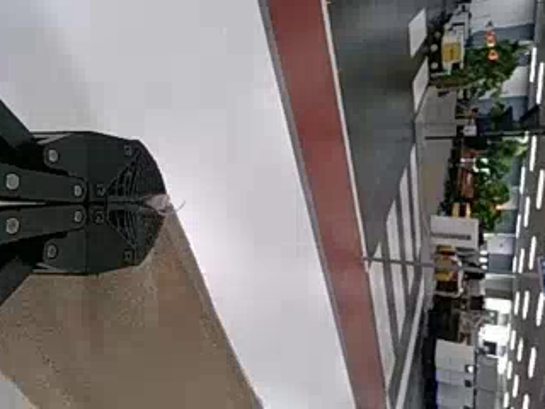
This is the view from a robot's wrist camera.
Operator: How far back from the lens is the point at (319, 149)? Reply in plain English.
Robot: The point at (319, 149) appears at a camera distance of 2.88 meters.
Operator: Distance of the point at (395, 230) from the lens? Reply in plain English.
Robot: The point at (395, 230) lies at roughly 5.29 meters from the camera.
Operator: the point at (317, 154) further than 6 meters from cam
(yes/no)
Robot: No
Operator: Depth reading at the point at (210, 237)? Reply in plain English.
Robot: The depth of the point at (210, 237) is 0.46 meters.
